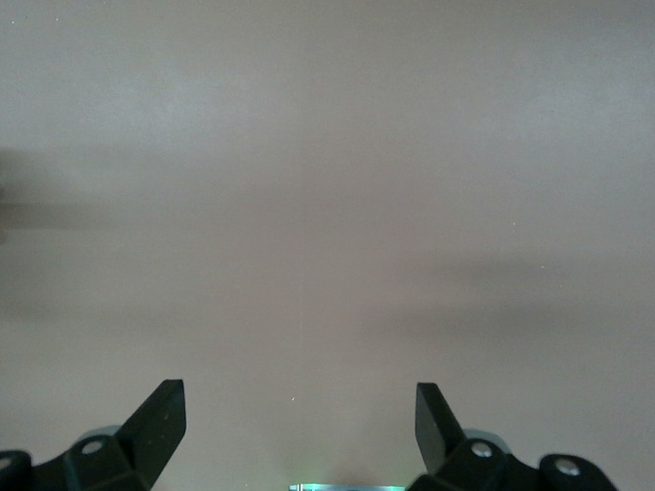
sensor-to-spot at (54,278) distance: 58.5cm
sensor-to-spot at (98,427) distance: 63.7cm
3D dist the spot at (8,171) to the spot at (98,427): 41.5cm
estimated 3D distance, the spot at (610,316) to the spot at (397,420): 36.2cm
depth of the spot at (397,420): 63.2cm
the spot at (279,217) z-depth: 56.4cm
